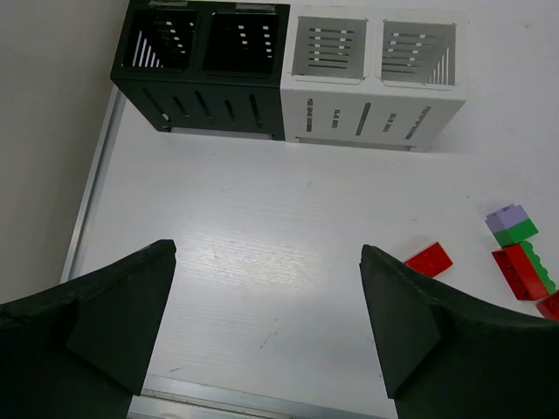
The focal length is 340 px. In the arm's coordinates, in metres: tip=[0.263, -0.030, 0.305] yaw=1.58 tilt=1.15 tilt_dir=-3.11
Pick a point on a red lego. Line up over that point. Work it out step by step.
Red lego: pixel (431, 261)
Going straight down, the gripper lands at: (285, 287)
Error right in the image ~ 0.175 m
Error up in the image ~ 0.030 m
Image right, in the arm's axes = (cos(yaw), sin(yaw)) = (cos(1.58), sin(1.58)) = (-0.009, 1.000)
Image up, in the arm's axes = (-sin(yaw), cos(yaw)) = (-1.000, -0.009)
Move = error right * image right + error up * image up = 0.175 * (-0.009, 1.000) + 0.030 * (-1.000, -0.009) = (-0.032, 0.175) m
New position = tip + move = (0.263, -0.030) + (-0.032, 0.175) = (0.231, 0.145) m
Length of the move = sqrt((-0.032)**2 + 0.175**2) = 0.178 m
Lined up before moving (within 0.02 m)? 0.178 >= 0.02, so no
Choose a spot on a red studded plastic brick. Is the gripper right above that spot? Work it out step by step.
Red studded plastic brick: pixel (548, 307)
Going straight down, the gripper lands at: (285, 287)
Error right in the image ~ 0.305 m
Error up in the image ~ -0.023 m
Image right, in the arm's axes = (cos(yaw), sin(yaw)) = (cos(1.58), sin(1.58)) = (-0.009, 1.000)
Image up, in the arm's axes = (-sin(yaw), cos(yaw)) = (-1.000, -0.009)
Move = error right * image right + error up * image up = 0.305 * (-0.009, 1.000) + (-0.023) * (-1.000, -0.009) = (0.020, 0.305) m
New position = tip + move = (0.263, -0.030) + (0.020, 0.305) = (0.283, 0.275) m
Length of the move = sqrt(0.020**2 + 0.305**2) = 0.306 m
Lined up (within 0.02 m)? 0.306 >= 0.02, so no
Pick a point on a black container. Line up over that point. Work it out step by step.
Black container: pixel (196, 65)
Going straight down, the gripper lands at: (285, 287)
Error right in the image ~ -0.092 m
Error up in the image ~ 0.225 m
Image right, in the arm's axes = (cos(yaw), sin(yaw)) = (cos(1.58), sin(1.58)) = (-0.009, 1.000)
Image up, in the arm's axes = (-sin(yaw), cos(yaw)) = (-1.000, -0.009)
Move = error right * image right + error up * image up = -0.092 * (-0.009, 1.000) + 0.225 * (-1.000, -0.009) = (-0.224, -0.094) m
New position = tip + move = (0.263, -0.030) + (-0.224, -0.094) = (0.039, -0.124) m
Length of the move = sqrt((-0.224)**2 + (-0.094)**2) = 0.243 m
Lined up before moving (within 0.02 m)? 0.243 >= 0.02, so no
